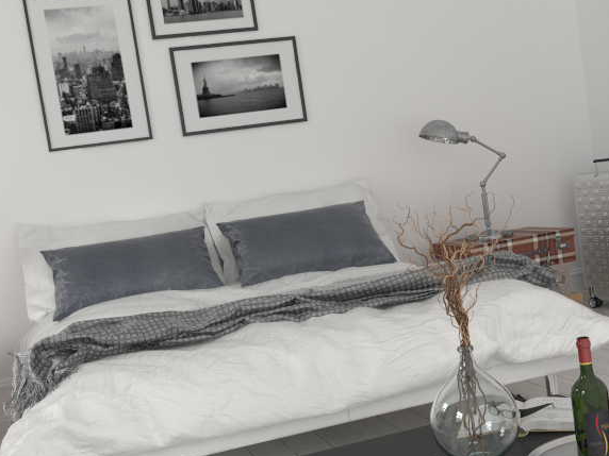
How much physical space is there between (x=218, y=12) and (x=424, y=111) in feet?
4.40

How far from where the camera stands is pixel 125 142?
5.20m

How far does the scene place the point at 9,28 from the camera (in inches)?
198

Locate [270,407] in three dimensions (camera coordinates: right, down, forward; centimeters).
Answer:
(-11, 57, 300)

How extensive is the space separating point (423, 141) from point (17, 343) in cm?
257

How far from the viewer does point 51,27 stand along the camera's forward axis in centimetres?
509

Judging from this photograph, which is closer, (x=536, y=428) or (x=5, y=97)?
(x=536, y=428)

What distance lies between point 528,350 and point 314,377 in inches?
30.2

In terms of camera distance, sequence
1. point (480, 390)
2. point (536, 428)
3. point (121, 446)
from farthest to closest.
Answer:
point (121, 446)
point (536, 428)
point (480, 390)

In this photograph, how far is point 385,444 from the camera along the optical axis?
248 cm

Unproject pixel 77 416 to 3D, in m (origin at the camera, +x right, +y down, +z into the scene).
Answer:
(-0.69, 0.57, 2.89)

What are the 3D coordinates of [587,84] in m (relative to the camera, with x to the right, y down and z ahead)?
(1.80, -0.92, 5.96)

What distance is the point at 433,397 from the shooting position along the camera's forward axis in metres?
3.25

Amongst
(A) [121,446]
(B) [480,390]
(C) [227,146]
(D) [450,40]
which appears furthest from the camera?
(D) [450,40]

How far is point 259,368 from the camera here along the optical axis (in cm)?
306

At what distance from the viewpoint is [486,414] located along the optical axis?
2.11 meters

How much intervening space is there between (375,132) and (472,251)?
40.6 inches

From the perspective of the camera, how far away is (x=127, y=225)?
16.3 feet

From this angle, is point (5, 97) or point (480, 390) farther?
point (5, 97)

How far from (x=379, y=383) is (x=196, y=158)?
2.53 meters

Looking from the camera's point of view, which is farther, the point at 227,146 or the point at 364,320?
the point at 227,146

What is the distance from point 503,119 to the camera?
5.83 m

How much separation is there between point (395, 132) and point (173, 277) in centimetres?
177
